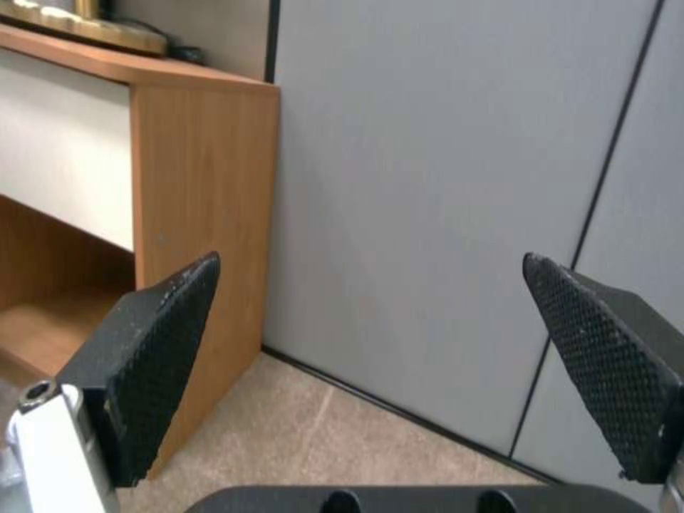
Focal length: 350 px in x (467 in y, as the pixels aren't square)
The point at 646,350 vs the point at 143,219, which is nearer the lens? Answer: point at 646,350
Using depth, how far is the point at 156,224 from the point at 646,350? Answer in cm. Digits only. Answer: 43.7
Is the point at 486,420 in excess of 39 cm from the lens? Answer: Yes
